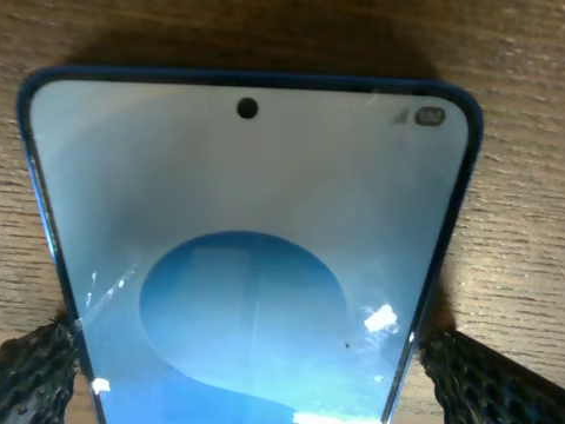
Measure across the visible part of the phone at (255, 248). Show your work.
True size ≈ 7.6 cm
Endpoints: (48, 243), (442, 254)
Size in pixels = √((442 − 48)² + (254 − 243)²) = 394 px
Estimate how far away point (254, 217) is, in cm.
6.9
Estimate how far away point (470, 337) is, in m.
0.088
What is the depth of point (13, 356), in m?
0.073
